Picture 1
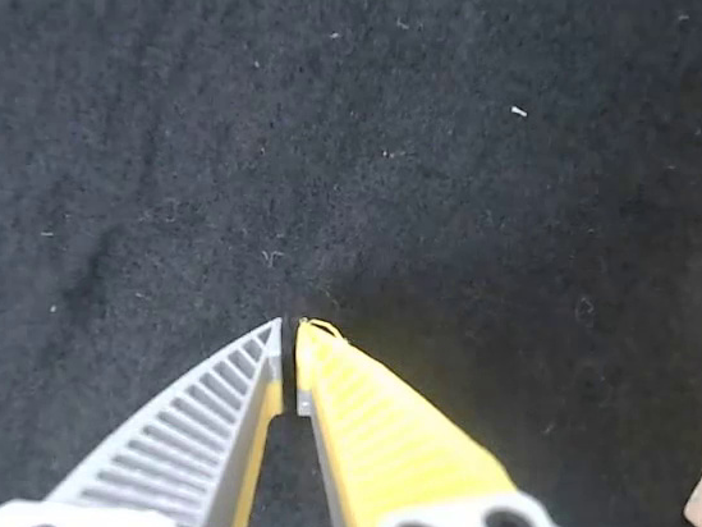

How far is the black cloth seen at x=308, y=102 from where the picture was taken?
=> 14.1 cm
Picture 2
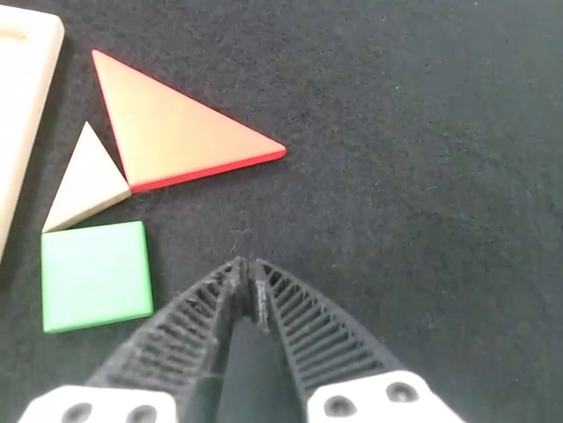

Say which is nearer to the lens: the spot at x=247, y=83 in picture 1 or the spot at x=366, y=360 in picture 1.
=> The spot at x=366, y=360 in picture 1
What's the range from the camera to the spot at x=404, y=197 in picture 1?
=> 14.4 cm
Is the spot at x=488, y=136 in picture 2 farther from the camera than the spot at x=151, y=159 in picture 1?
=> Yes
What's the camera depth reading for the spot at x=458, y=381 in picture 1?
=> 14.9 cm
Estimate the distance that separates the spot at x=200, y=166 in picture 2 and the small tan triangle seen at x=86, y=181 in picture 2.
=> 4.4 cm
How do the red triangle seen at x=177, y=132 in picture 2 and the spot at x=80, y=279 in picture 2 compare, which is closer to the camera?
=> The spot at x=80, y=279 in picture 2
